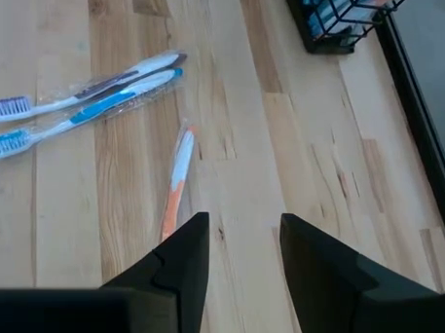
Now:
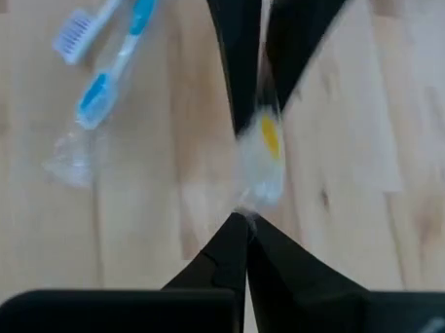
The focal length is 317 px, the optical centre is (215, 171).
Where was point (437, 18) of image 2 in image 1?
[317, 92]
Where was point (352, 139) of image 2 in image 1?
[245, 187]
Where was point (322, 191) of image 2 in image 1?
[219, 228]
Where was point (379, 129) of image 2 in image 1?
[268, 178]
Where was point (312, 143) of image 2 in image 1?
[211, 192]
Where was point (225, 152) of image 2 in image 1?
[139, 202]
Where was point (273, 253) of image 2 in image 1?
on the gripper
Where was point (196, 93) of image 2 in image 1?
[117, 159]
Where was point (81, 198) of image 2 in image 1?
[22, 241]
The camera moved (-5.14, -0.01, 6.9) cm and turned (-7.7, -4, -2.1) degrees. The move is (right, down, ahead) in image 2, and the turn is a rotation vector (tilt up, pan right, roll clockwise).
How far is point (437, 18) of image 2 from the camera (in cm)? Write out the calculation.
Match in image 1: (317, 92)
Lens distortion: small
Corrected for the turn = (317, 92) rotated by (7.7, 4, 2.1) degrees = (351, 47)
Disparity in x = 351 - 437 = -86 px
Pixels from centre = 351 - 215 = 136 px
Depth = (focal length × move right - pixels from centre × move ahead) / disparity = (317 × (-5.14) - 136 × 6.9) / (-86) = (-1629.38 - 938.4) / (-86) = -2567.78 / (-86) = 29.9 cm
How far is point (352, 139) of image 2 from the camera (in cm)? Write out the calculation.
Match in image 1: (245, 187)
Lens distortion: small
Corrected for the turn = (245, 187) rotated by (7.7, 4, 2.1) degrees = (268, 146)
Disparity in x = 268 - 352 = -84 px
Pixels from centre = 268 - 215 = 53 px
Depth = (focal length × move right - pixels from centre × move ahead) / disparity = (317 × (-5.14) - 53 × 6.9) / (-84) = (-1629.38 - 365.7) / (-84) = -1995.08 / (-84) = 23.8 cm
